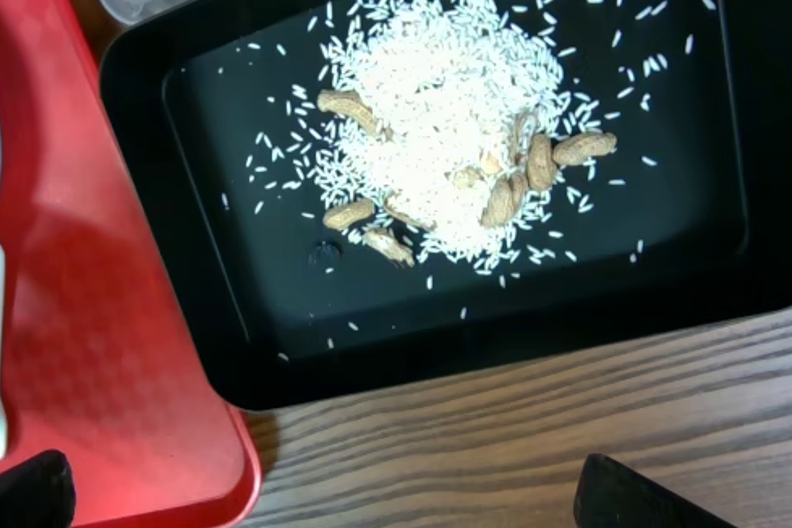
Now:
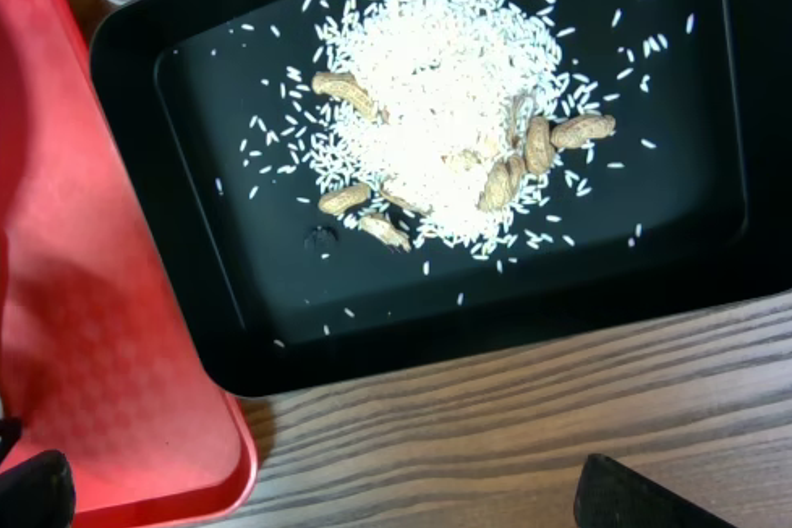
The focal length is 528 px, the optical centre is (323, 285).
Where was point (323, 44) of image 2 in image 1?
[328, 63]
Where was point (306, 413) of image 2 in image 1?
[310, 426]
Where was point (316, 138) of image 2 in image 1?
[321, 154]
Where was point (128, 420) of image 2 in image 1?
[133, 432]
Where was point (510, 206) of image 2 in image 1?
[513, 222]
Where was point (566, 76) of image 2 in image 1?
[567, 95]
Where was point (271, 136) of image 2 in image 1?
[276, 153]
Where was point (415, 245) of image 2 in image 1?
[418, 260]
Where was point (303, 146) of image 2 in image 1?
[308, 162]
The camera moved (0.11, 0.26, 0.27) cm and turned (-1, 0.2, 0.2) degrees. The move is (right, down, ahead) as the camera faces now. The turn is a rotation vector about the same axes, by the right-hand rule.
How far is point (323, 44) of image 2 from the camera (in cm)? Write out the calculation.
Match in image 1: (328, 63)
Lens distortion: small
With the camera's turn undone = (328, 63) rotated by (1, -0.2, -0.2) degrees = (325, 52)
Shift in y = 52 - 44 = 8 px, too small to triangulate
Depth: about 24.2 cm
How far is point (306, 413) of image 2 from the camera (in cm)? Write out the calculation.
Match in image 1: (310, 426)
Lens distortion: small
With the camera's turn undone = (310, 426) rotated by (1, -0.2, -0.2) degrees = (309, 416)
Shift in x = 309 - 306 = 3 px, too small to triangulate
Depth: about 30.2 cm
